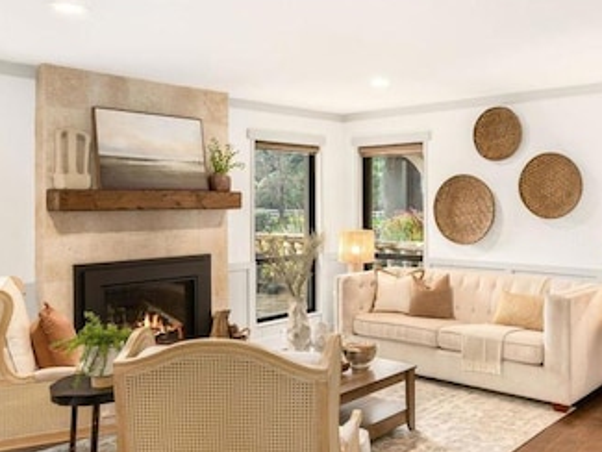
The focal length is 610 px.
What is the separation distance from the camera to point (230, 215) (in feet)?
19.1

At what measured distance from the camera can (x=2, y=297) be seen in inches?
125

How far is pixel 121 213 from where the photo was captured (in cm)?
498

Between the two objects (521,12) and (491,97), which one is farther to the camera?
(491,97)

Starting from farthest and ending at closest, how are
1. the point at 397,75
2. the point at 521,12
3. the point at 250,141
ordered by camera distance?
the point at 250,141, the point at 397,75, the point at 521,12

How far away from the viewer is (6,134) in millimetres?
4551

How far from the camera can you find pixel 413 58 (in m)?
4.22

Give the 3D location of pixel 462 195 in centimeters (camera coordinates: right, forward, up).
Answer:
(160, 586, 30)

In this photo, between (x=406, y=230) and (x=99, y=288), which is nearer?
(x=99, y=288)

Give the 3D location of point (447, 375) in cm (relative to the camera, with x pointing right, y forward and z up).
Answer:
(118, 479, -120)

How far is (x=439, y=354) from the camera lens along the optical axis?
482cm

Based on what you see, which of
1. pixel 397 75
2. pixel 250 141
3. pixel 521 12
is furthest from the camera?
pixel 250 141

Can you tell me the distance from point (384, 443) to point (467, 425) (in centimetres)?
64

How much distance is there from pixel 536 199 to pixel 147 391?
424 centimetres

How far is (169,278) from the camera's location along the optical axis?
205 inches

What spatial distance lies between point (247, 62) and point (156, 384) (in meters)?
3.00

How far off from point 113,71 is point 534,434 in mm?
3951

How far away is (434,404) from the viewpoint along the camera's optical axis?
4357mm

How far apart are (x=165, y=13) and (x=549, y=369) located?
3371 mm

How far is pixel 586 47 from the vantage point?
377 cm

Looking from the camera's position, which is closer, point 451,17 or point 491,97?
point 451,17

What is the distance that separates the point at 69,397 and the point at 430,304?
334 centimetres

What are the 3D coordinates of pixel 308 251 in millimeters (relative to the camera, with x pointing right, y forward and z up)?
(90, 5857, -239)
